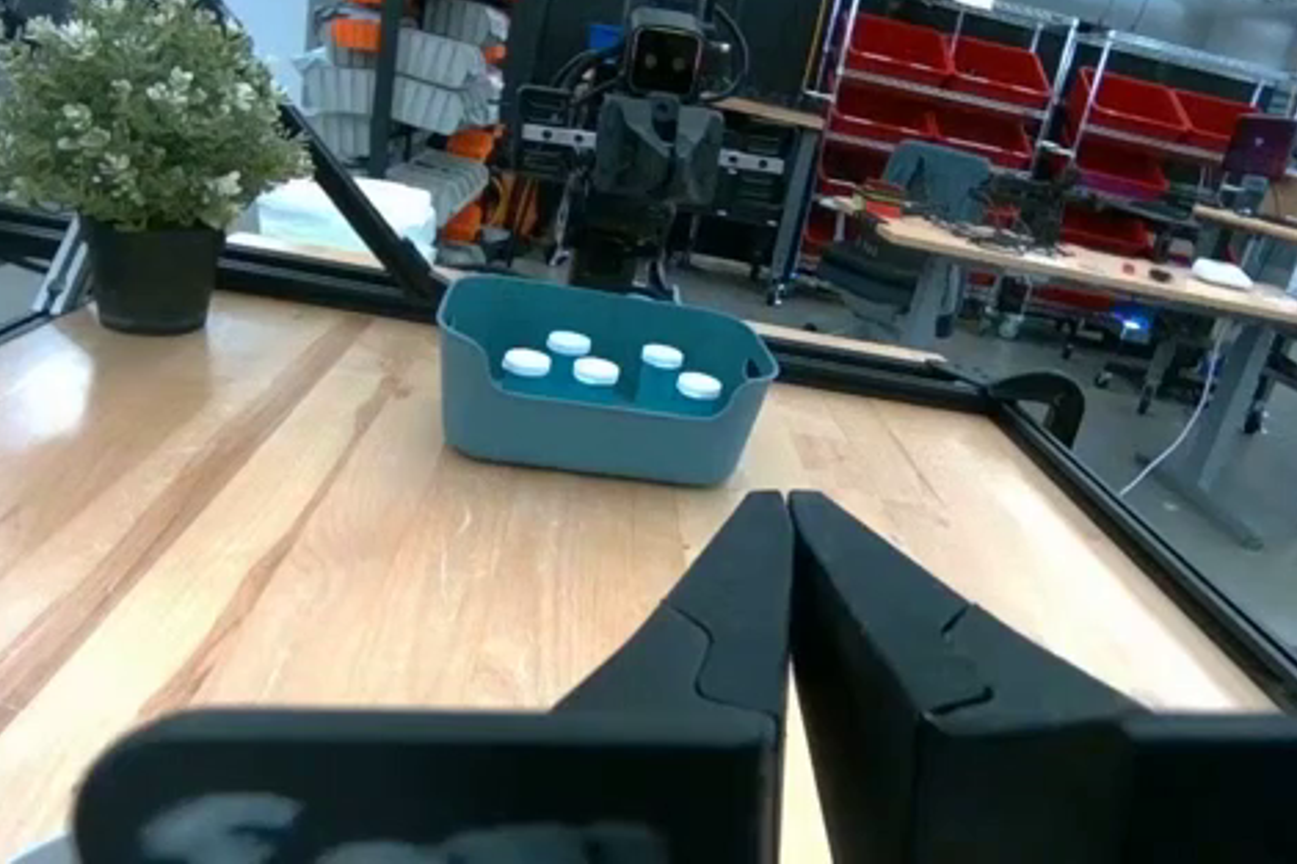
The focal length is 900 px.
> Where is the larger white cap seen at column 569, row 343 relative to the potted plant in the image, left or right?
Right
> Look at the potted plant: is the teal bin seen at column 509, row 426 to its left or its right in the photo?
Right
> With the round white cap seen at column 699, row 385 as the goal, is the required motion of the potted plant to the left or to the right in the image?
Right
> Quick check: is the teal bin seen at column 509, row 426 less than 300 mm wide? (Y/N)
Y
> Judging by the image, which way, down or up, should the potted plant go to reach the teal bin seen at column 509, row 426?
Down
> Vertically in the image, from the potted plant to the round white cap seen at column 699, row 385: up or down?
Down
